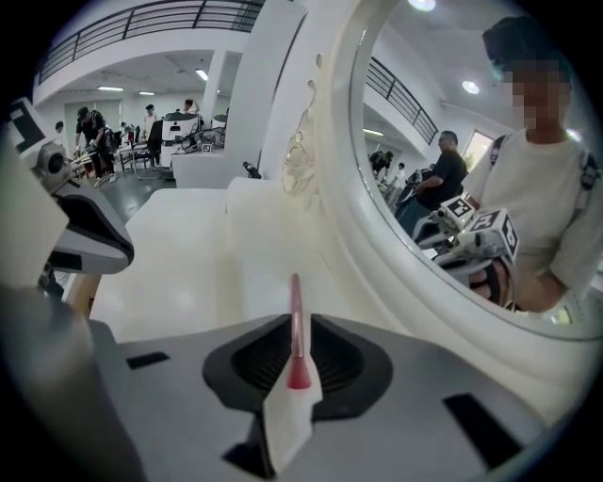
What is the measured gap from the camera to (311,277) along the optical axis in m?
0.18

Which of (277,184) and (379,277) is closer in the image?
(379,277)

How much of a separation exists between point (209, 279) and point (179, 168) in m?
1.00

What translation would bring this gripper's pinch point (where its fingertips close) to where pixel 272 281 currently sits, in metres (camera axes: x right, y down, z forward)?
(-0.029, -0.009, 0.053)

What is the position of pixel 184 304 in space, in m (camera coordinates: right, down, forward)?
(-0.190, 0.097, 0.177)

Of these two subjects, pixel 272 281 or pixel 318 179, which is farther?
pixel 318 179

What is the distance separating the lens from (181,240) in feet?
0.84

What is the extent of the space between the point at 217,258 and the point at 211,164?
0.89m

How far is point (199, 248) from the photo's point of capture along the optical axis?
261 millimetres

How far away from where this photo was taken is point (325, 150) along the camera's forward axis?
17.3 centimetres

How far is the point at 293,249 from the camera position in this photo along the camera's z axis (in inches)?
8.29

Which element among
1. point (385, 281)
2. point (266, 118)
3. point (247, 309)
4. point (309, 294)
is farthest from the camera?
point (266, 118)

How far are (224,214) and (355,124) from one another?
36.8 centimetres

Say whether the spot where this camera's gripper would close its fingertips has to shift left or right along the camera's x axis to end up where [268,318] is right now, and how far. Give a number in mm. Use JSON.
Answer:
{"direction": "left", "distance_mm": 19}

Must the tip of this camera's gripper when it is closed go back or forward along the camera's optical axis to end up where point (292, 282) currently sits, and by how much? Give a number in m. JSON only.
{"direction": "forward", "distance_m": 0.059}

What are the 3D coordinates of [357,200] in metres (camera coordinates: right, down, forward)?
(0.057, -0.045, 0.141)

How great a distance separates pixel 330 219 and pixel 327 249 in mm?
43

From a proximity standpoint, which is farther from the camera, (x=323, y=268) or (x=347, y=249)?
(x=323, y=268)

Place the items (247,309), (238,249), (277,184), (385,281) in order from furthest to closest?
(277,184)
(238,249)
(247,309)
(385,281)

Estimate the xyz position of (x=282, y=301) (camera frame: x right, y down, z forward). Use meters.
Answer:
(-0.023, 0.062, 0.145)

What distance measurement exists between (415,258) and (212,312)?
0.27 m

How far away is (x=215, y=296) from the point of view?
20.7cm

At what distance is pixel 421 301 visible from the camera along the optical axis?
8.0cm

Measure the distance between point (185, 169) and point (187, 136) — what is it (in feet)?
0.99

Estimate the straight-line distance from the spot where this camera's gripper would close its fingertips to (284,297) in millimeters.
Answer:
46

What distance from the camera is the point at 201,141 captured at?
71.8 centimetres

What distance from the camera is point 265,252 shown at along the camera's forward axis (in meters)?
0.19
